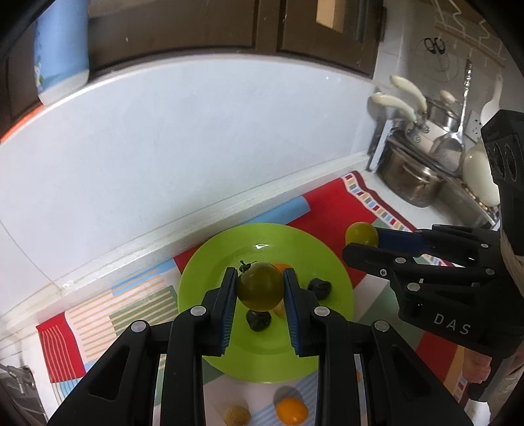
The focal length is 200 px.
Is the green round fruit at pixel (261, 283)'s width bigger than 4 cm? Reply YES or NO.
NO
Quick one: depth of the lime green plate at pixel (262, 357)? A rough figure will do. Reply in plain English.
From the viewpoint of this photo, the lime green plate at pixel (262, 357) is 18 cm away.
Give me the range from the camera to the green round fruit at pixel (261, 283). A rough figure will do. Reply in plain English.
The camera sees the green round fruit at pixel (261, 283) at a depth of 10 cm.
